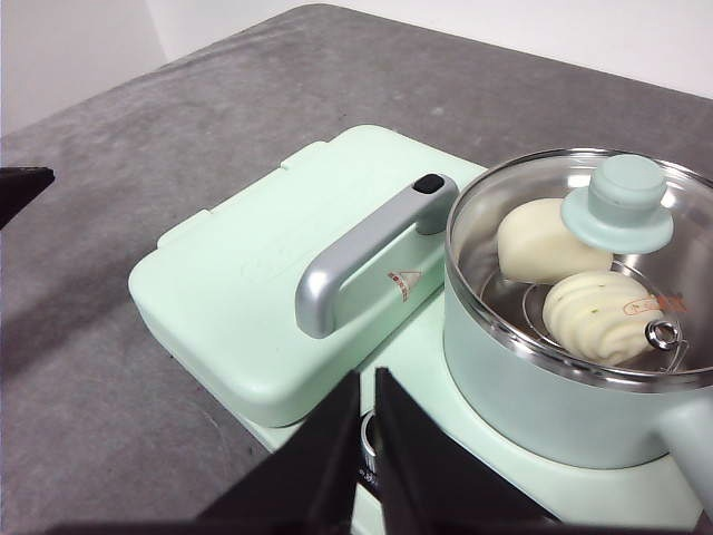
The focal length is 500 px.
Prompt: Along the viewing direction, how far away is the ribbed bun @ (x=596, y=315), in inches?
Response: 9.9 inches

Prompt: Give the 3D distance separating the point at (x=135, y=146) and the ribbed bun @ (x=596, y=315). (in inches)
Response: 22.7 inches

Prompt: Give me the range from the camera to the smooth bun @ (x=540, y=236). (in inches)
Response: 11.3 inches

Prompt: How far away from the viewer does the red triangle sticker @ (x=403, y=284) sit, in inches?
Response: 12.6 inches

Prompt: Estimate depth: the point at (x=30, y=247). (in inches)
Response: 19.9 inches

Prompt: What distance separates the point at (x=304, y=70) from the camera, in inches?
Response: 29.3 inches

